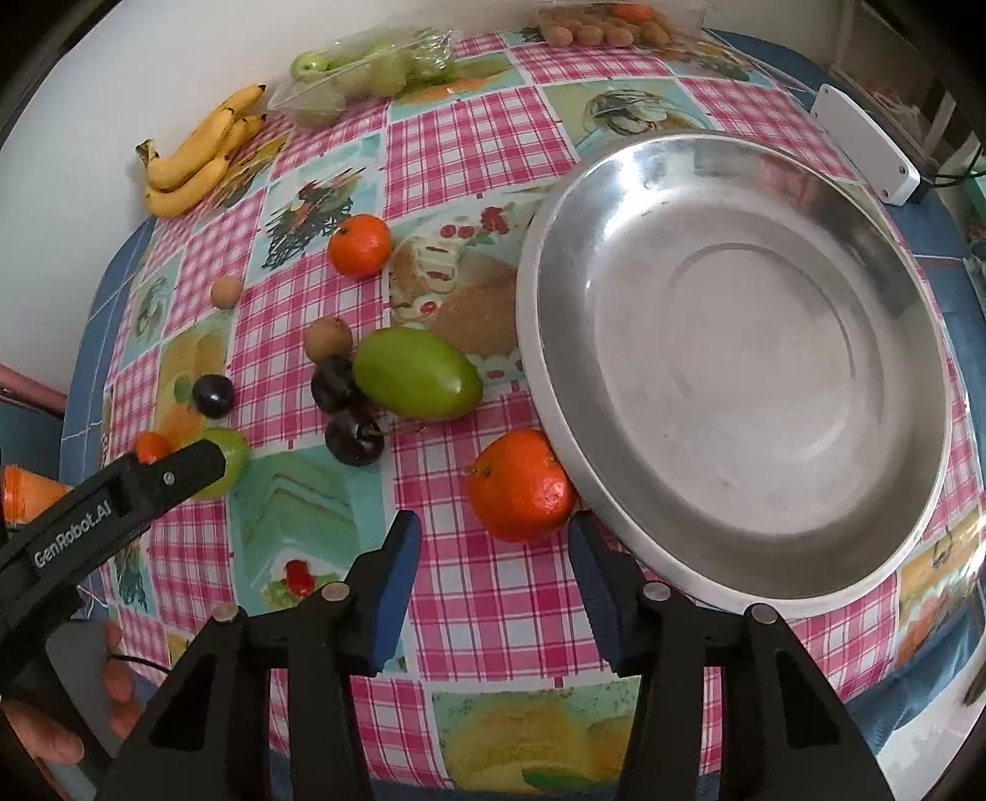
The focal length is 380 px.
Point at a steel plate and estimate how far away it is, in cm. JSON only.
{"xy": [731, 349], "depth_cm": 14.8}
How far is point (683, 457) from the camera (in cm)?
14.3
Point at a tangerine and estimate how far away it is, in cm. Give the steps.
Location: (518, 488)
Endpoints: (493, 442), (544, 537)
Span in pixels = sqrt((544 - 493)**2 + (537 - 442)**2) = 108 px
True span ~ 3.7 cm
Depth = focal length * true span / span in pixels = 380 * 3.7 / 108 = 13.0 cm
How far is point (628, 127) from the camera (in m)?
0.186
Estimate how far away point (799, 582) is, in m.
0.099
